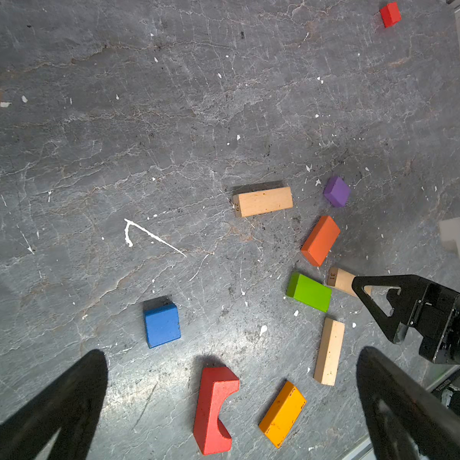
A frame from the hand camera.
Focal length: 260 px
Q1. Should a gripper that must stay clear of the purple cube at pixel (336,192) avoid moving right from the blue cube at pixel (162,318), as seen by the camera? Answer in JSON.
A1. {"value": "yes"}

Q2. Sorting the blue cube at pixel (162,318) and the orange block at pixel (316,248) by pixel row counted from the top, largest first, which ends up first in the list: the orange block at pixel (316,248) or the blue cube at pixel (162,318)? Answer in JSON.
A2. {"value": "the blue cube"}

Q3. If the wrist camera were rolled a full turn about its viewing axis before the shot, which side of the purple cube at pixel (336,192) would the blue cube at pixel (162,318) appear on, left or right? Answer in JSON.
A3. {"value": "left"}

